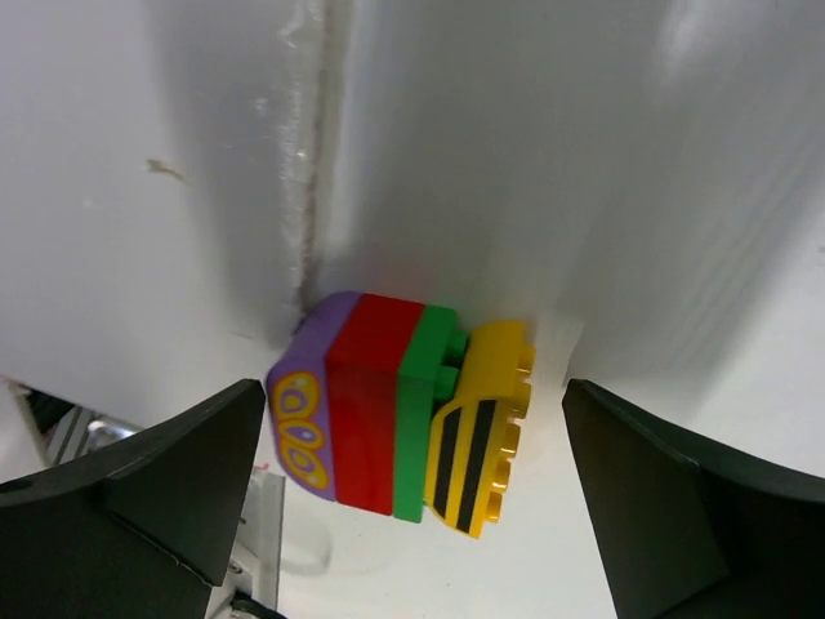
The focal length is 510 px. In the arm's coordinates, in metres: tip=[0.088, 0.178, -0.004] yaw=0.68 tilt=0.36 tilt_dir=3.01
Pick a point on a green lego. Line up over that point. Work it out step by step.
Green lego: at (428, 374)
Spot straight below the gripper: (412, 389)
Gap right in the image ~ 0.009 m
Gap up in the image ~ 0.024 m
Image right, in the arm's axes = (cos(yaw), sin(yaw)) = (cos(0.68), sin(0.68)) = (0.778, 0.629)
Image up, in the arm's axes = (-sin(yaw), cos(yaw)) = (-0.629, 0.778)
Move = gap right * image right + gap up * image up = 0.009 * (0.778, 0.629) + 0.024 * (-0.629, 0.778) = (-0.008, 0.024) m
Goal = tip + move = (0.088, 0.178) + (-0.008, 0.024) = (0.080, 0.202) m
Length of the move = sqrt((-0.008)**2 + 0.024**2) = 0.025 m
Already lined up (within 0.02 m)? 0.025 >= 0.02, so no
